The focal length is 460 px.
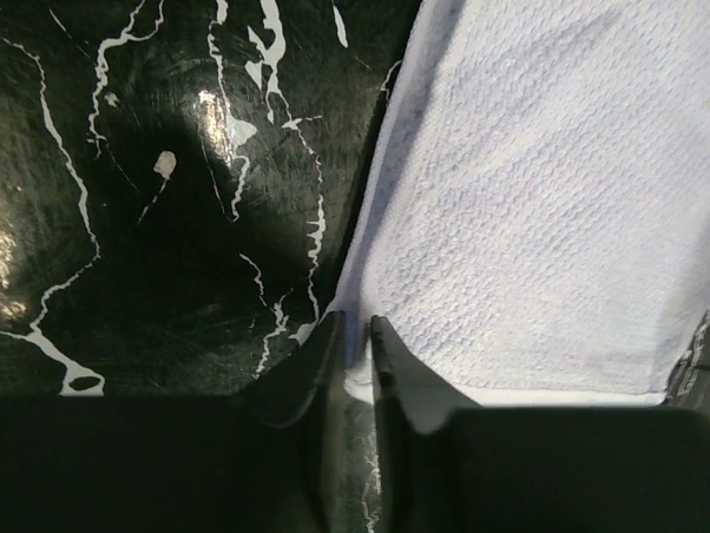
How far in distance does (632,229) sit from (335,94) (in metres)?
0.16

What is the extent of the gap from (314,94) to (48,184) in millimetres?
70

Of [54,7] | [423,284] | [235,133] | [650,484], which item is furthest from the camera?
[423,284]

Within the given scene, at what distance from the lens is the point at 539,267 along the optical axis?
187mm

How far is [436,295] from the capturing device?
0.17 m

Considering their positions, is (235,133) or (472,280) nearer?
(235,133)

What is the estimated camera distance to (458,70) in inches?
5.54

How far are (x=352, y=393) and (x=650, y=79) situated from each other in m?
0.17

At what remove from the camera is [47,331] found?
0.12 m

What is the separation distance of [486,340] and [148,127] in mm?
145

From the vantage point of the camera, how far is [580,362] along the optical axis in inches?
8.95

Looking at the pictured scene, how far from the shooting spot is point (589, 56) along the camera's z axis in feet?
0.53

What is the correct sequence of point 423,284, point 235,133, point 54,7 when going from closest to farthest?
point 54,7
point 235,133
point 423,284

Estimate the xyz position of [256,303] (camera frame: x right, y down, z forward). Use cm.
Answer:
(-3.1, 1.2, 14.4)

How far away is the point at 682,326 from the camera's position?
263mm

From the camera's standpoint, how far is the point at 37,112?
0.336 ft

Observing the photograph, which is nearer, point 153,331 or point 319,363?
point 319,363

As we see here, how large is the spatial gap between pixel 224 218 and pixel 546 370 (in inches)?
6.58

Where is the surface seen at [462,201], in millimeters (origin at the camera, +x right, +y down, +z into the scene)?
(37, -23, 159)

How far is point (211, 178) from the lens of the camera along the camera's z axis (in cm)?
12.4

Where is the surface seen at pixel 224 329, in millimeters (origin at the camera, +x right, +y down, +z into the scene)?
(-40, 19, 142)

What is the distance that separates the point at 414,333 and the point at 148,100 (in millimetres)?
113

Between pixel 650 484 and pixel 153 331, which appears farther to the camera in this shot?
pixel 153 331
